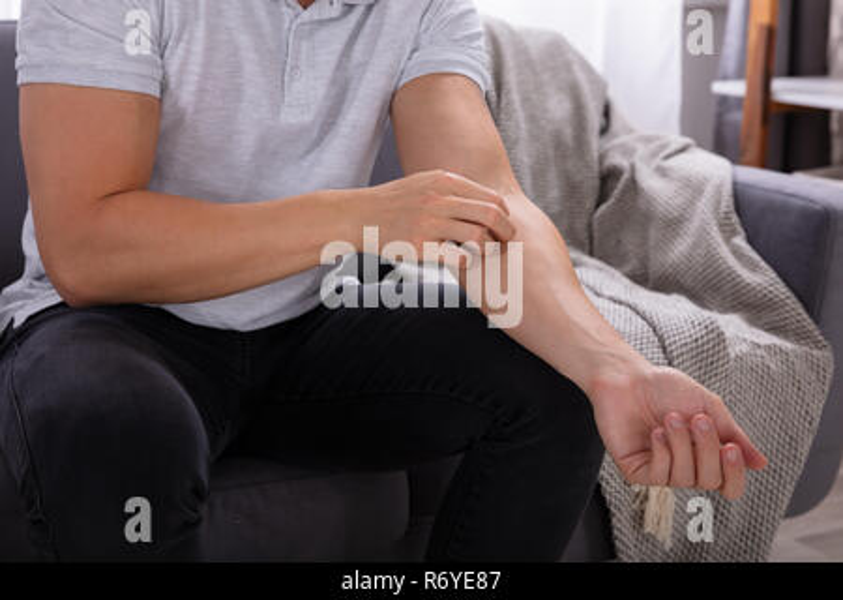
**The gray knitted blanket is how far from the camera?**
1.65 metres

